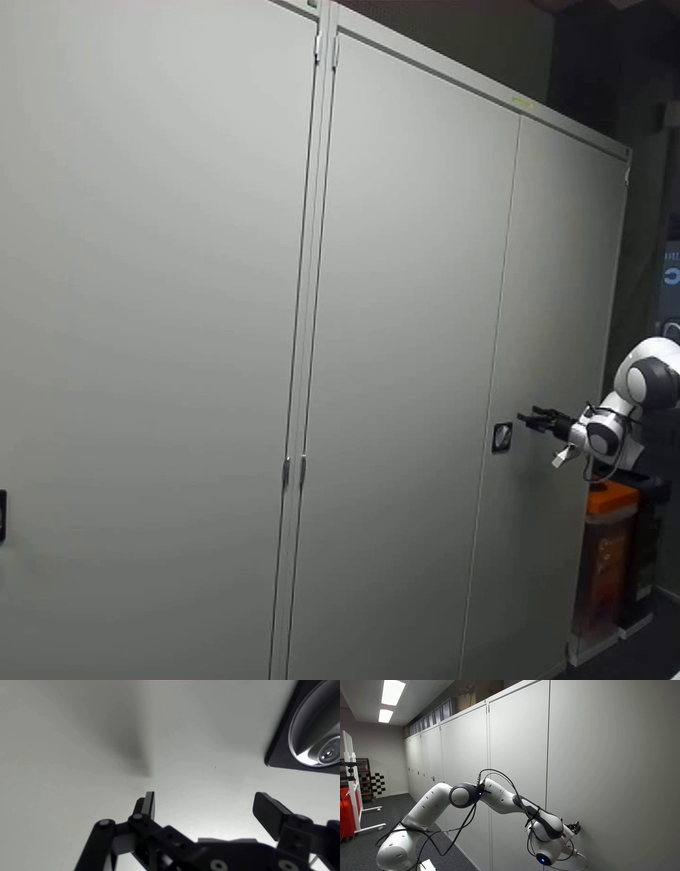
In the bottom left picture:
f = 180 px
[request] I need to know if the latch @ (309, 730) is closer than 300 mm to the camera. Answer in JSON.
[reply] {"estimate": true}
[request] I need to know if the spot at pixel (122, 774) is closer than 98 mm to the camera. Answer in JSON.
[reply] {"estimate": false}
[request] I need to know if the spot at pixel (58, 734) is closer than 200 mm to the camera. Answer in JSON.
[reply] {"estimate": true}
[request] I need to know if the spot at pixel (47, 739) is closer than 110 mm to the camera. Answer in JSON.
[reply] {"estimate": false}
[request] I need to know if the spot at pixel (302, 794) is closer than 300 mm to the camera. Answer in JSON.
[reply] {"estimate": true}
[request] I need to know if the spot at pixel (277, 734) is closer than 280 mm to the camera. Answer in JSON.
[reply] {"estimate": true}
